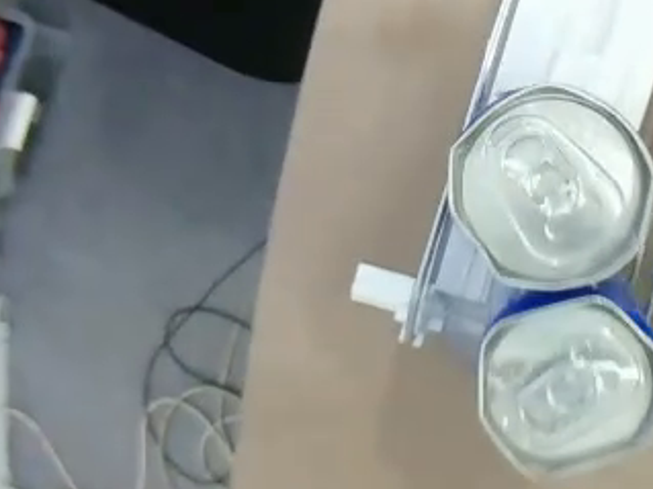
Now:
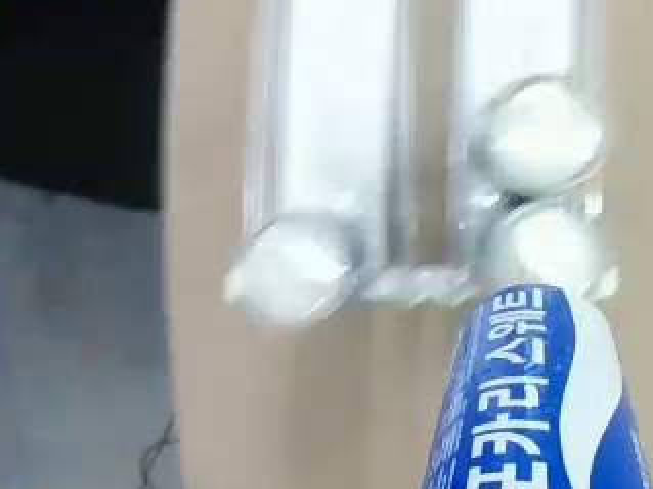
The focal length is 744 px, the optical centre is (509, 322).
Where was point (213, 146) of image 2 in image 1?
[378, 82]
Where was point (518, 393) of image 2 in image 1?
out of view
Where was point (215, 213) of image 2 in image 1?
[356, 177]
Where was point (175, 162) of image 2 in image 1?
[316, 88]
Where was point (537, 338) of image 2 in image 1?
out of view
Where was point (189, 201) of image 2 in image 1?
[322, 148]
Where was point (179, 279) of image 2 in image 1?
[280, 248]
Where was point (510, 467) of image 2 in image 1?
out of view
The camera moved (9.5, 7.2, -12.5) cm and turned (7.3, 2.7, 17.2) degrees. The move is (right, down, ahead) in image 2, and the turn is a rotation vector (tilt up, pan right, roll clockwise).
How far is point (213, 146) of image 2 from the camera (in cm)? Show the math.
In image 1: (378, 82)
Lens distortion: too large to triangulate
Estimated depth ≈ 44.8 cm
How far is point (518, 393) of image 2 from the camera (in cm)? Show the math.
In image 1: out of view, so can't triangulate
Estimated depth ≈ 15.5 cm
